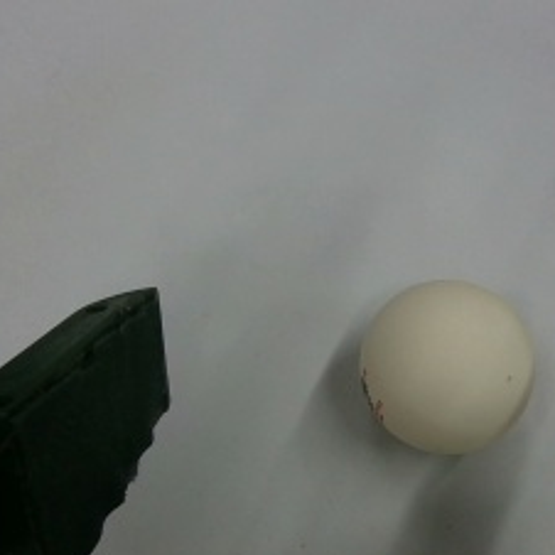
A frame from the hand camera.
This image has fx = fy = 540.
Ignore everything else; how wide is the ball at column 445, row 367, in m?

0.036 m.

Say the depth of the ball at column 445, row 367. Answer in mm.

107 mm.

